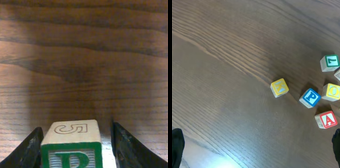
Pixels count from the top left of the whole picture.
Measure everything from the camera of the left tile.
Operator: You're looking through the wrist camera. How would you move to aim straight at the green-faced block at (x=71, y=133) (metres)? Reply in plain English.
Robot: Move 0.001 m to the left and 0.012 m up to align with the green-faced block at (x=71, y=133).
Operator: Estimate how far from the lens the green-faced block at (x=71, y=133) is. Use metres. Reply in plain English.
Robot: 0.083 m or so.
